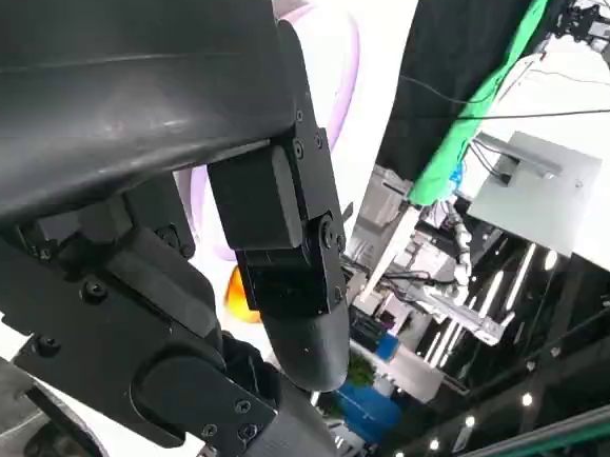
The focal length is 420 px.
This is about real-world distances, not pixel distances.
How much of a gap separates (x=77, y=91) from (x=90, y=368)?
0.047 metres

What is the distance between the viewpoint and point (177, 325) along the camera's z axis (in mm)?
75

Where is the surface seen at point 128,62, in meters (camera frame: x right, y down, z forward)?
(-0.021, -0.019, 0.048)

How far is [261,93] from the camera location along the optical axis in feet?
0.209

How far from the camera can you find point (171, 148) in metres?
0.054

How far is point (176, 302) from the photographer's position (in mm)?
77

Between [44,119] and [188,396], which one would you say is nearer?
[44,119]

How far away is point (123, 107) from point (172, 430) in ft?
0.197

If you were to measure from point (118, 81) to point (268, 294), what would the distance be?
0.207 ft

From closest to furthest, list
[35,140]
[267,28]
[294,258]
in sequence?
[35,140], [267,28], [294,258]

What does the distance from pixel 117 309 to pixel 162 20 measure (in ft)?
0.149

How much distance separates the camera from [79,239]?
0.072 meters

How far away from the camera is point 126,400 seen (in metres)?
0.073

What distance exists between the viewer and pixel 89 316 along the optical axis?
6.7 centimetres

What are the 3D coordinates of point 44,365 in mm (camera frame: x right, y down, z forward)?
(-43, 23, 67)

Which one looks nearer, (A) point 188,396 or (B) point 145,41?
(B) point 145,41

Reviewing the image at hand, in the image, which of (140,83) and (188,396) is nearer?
(140,83)

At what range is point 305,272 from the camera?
9.5 centimetres

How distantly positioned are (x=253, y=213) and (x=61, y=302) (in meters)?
0.037

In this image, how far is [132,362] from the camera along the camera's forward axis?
7.1 cm

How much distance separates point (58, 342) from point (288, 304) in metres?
0.049

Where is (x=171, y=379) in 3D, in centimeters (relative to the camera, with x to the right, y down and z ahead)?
(-2.4, 2.7, 7.4)

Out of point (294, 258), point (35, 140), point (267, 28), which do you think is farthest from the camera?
point (294, 258)
